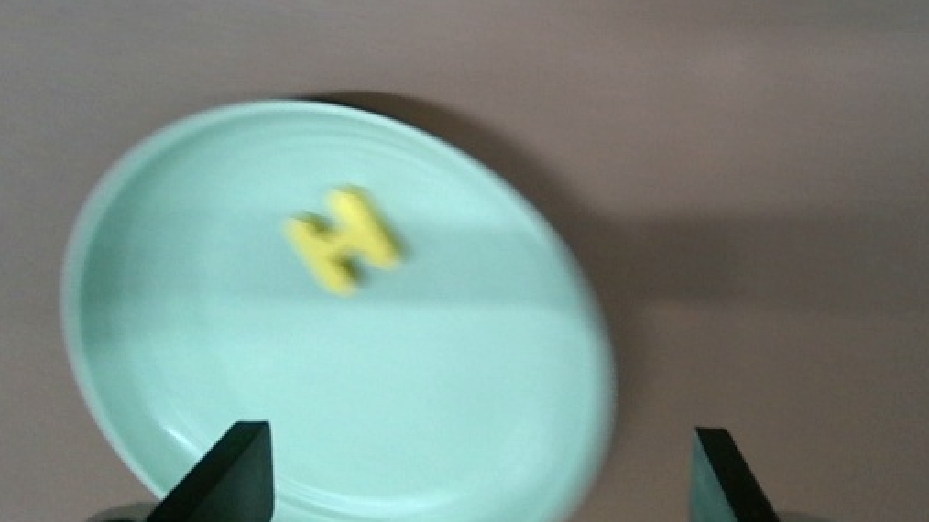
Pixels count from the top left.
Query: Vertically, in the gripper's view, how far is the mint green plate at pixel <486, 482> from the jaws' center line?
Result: down by 2.4 inches
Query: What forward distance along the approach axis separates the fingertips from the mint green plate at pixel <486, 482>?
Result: 4.4 inches
